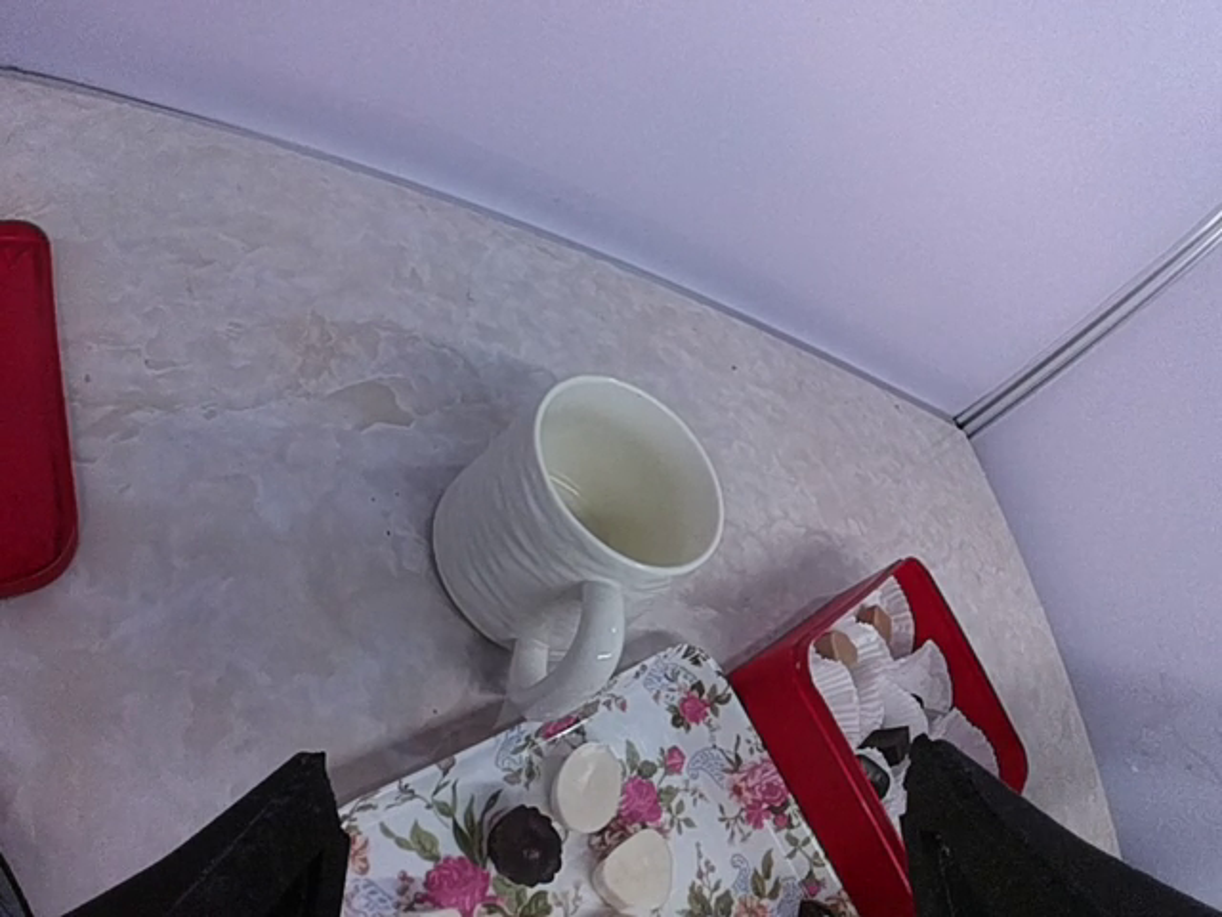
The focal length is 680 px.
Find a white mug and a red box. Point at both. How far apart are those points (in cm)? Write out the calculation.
White mug: at (527, 514), depth ≈ 23.3 cm
Red box: at (774, 686), depth ≈ 30.4 cm
Difference in the image plane ≈ 13.9 cm
Depth difference = 30.4 - 23.3 = 7.1 cm
Straight-line distance = sqrt(difference in the image plane^2 + depth difference^2) = sqrt(13.9^2 + 7.1^2) = 15.6 cm
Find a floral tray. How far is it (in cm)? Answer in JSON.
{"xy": [701, 782], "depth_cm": 29.1}
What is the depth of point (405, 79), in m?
0.379
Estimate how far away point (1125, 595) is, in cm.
65.8
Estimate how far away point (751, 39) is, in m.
0.397
